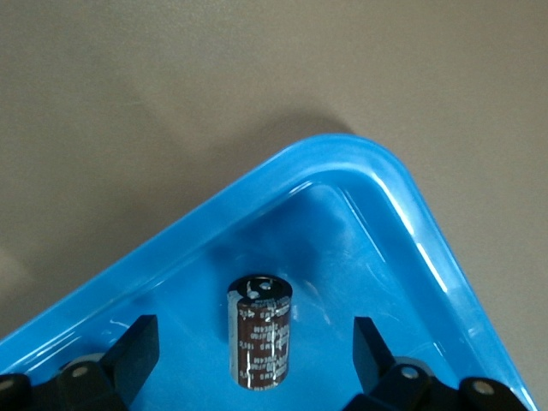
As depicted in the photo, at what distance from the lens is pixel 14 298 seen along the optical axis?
0.168 metres

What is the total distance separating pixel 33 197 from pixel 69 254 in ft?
0.104

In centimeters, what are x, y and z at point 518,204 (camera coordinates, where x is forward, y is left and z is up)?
(16.7, -12.3, 0.3)

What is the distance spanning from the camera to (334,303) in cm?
17.6

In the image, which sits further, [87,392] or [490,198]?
[490,198]

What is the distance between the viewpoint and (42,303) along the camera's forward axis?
169mm

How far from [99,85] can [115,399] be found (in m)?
0.123

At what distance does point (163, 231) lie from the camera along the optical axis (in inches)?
5.10

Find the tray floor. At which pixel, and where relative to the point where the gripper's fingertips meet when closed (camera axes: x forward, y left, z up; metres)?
(342,257), offset (0.004, -0.044, 0.038)

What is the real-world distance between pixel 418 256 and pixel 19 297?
0.638 feet

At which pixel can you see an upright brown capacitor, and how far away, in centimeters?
[260, 330], 14.4 centimeters

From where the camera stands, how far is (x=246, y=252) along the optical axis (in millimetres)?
166

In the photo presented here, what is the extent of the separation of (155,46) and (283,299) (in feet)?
0.401

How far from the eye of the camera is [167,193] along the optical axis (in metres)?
0.157

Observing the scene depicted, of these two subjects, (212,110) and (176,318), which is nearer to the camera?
(212,110)

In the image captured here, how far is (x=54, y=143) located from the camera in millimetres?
149

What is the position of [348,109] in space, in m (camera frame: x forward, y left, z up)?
(0.151, -0.032, 0.046)

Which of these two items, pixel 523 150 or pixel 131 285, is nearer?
pixel 131 285

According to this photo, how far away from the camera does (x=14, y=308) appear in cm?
16.9
